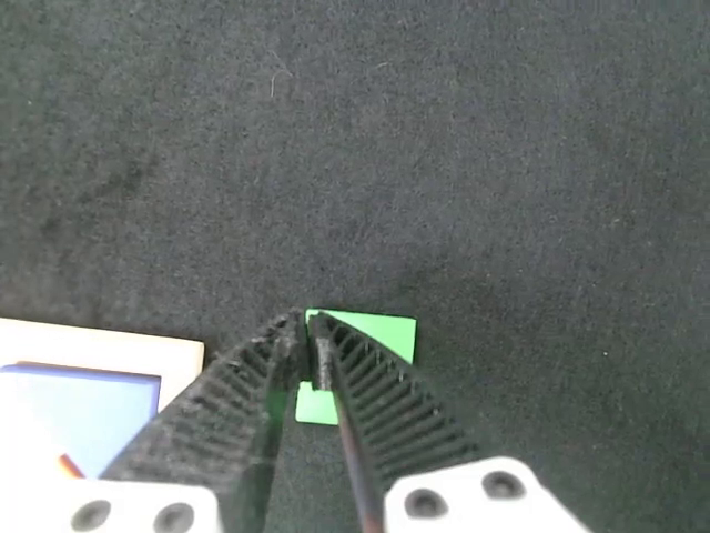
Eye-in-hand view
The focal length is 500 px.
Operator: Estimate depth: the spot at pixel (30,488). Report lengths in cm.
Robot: ~16 cm
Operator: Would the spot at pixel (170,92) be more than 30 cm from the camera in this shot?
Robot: no
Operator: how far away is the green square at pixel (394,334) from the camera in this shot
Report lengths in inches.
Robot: ~7 in
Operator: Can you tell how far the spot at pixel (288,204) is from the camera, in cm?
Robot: ~17 cm
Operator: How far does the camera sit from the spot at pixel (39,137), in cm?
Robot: ~16 cm
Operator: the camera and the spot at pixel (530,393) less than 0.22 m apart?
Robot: yes
